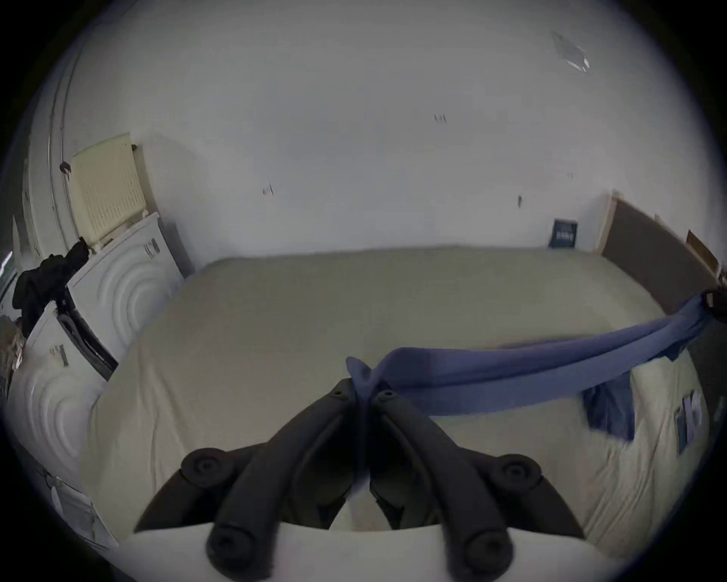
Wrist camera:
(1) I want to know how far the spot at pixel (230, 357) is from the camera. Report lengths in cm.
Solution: 40.6 cm
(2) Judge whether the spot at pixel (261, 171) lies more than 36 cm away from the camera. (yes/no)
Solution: yes
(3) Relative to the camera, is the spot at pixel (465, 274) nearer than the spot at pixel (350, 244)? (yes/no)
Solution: yes
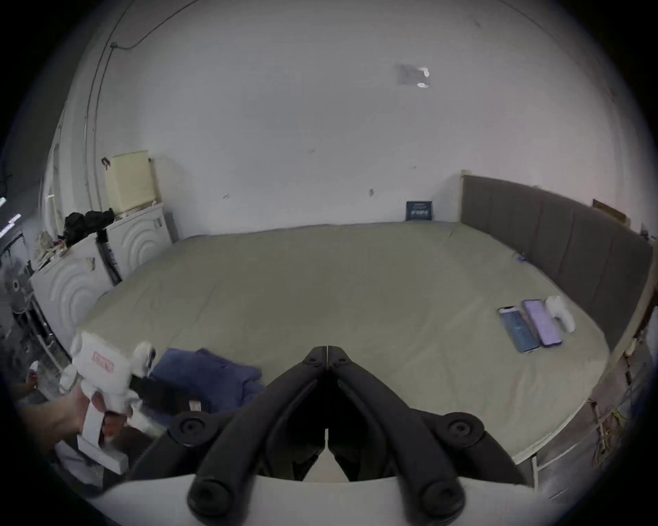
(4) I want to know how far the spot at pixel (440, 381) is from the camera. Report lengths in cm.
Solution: 25.4 cm
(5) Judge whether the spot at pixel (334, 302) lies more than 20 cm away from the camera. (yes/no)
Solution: yes
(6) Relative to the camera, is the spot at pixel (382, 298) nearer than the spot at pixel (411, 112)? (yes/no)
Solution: yes
